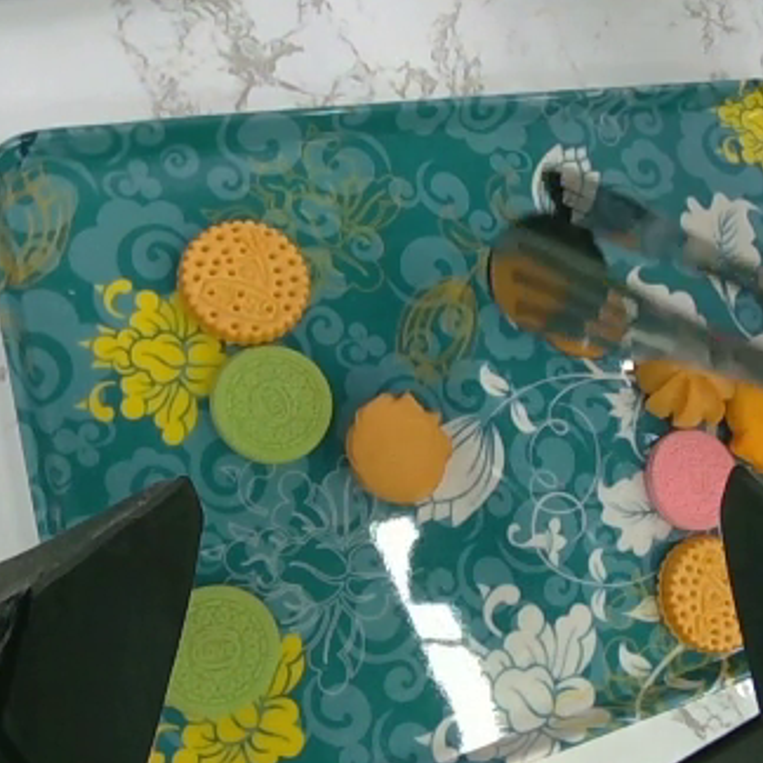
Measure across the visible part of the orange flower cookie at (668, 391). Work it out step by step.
Real size ≈ 3.9 cm
Opposite edges: (637, 381), (724, 410)
Size in the image = sqrt((724 - 637)^2 + (410 - 381)^2) = 92 px
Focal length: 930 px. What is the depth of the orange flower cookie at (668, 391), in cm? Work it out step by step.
Depth = focal length * real size / size in the image = 930 * 3.9 / 92 = 39.4 cm
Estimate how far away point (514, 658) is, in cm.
35.9
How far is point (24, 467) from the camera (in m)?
0.32
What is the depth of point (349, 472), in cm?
35.1
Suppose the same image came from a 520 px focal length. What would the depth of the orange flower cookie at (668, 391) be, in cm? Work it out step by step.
Depth = focal length * real size / size in the image = 520 * 3.9 / 92 = 22.0 cm
